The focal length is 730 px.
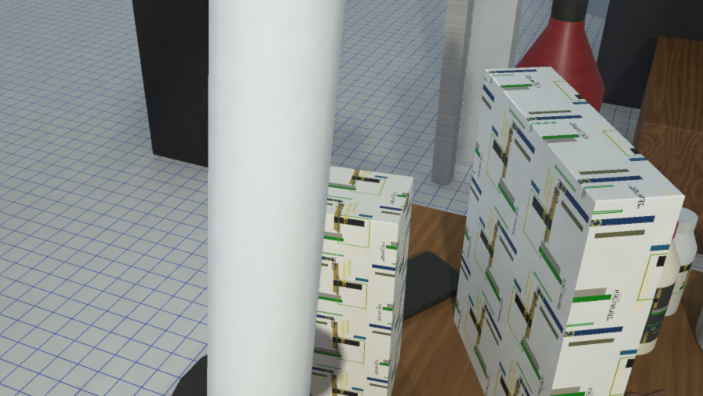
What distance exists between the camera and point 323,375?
62.2cm

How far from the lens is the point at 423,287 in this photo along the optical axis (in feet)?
2.536

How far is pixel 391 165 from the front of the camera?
226.9cm

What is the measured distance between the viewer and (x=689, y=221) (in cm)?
70.5

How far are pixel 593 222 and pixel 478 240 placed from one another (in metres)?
0.214

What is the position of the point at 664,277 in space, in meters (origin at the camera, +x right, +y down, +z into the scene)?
(0.282, 0.072, 0.656)

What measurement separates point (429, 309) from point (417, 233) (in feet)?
0.455

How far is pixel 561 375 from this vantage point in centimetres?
50.1

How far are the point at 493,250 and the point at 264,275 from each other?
12.15 inches

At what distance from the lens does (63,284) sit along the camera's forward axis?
173.9 cm

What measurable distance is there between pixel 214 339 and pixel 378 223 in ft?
0.608

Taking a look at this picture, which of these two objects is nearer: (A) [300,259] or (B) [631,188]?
(A) [300,259]

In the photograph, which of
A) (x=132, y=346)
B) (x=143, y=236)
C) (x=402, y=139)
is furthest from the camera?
(x=402, y=139)

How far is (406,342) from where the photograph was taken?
2.339 ft

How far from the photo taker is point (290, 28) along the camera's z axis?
0.291 m

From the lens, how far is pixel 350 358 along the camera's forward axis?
23.82 inches

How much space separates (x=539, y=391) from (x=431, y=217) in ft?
1.294

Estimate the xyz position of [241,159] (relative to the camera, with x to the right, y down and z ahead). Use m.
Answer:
(-0.048, -0.017, 0.318)

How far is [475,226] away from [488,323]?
86 millimetres

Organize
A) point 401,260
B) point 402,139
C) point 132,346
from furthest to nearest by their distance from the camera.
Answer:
point 402,139, point 132,346, point 401,260

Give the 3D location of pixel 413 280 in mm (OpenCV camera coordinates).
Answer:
(67, 89, 782)

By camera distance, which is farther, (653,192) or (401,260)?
(401,260)

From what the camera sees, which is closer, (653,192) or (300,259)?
(300,259)
